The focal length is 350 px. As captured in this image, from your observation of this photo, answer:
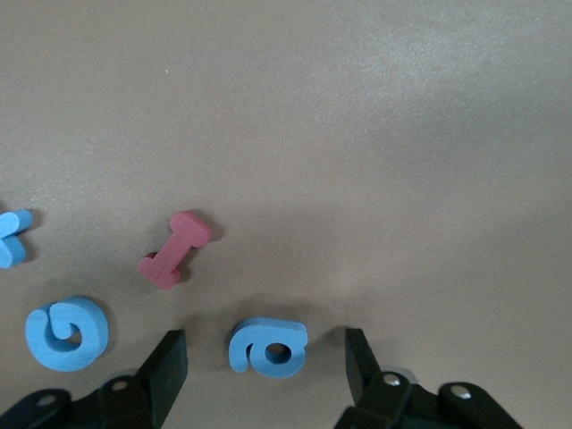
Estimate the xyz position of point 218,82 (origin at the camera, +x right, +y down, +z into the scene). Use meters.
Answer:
(-0.028, -0.054, 0.140)

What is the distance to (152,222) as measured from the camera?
148mm

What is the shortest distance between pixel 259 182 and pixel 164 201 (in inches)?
1.62

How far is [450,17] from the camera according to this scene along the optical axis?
0.136 metres

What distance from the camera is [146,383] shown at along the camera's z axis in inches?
4.56

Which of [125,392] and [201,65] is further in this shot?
[201,65]

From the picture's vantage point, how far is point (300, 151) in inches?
5.65

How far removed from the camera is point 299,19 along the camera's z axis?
136mm

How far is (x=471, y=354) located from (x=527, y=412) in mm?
41

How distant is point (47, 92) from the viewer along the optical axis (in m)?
0.140

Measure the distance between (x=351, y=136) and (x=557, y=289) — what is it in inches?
4.51

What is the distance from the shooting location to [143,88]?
140 millimetres

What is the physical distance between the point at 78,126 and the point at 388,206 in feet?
0.439

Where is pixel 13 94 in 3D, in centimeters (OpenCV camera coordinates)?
(-11.2, -5.0, 14.0)

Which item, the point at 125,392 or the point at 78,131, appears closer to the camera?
the point at 125,392

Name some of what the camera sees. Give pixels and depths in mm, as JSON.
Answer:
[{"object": "small blue letter", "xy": [268, 346], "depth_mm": 155}, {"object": "red letter", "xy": [176, 251], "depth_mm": 142}]

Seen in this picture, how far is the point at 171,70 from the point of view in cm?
13.9

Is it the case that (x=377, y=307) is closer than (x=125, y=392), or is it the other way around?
(x=125, y=392)
